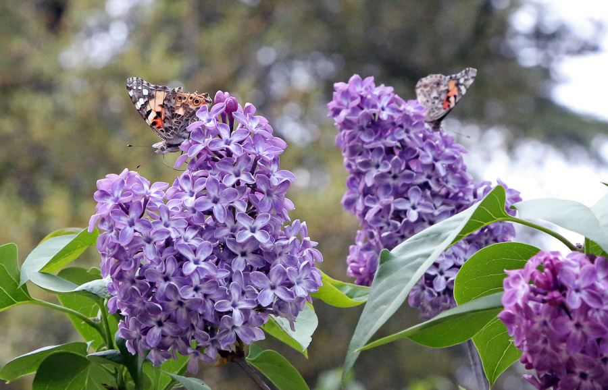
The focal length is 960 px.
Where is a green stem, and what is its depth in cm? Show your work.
Position in the image: (544, 231)
Edge pixels: (500, 218), (579, 248)
Size in the image = √((579 − 500)² + (248 − 218)²) = 85 px
Physical size ≈ 3.0 cm
Depth = focal length × physical size / size in the image = 960 × 3.0 / 85 = 33.9 cm
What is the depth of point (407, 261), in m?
0.307
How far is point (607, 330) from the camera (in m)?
0.285
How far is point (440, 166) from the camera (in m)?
0.428
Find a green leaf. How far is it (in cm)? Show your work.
Position in the image: (415, 265)
Edge pixels: (342, 378), (498, 185)
Size in the image = √((498 − 342)² + (378 − 185)²) = 248 px
Physical size ≈ 7.9 cm
Depth = focal length × physical size / size in the image = 960 × 7.9 / 248 = 30.6 cm
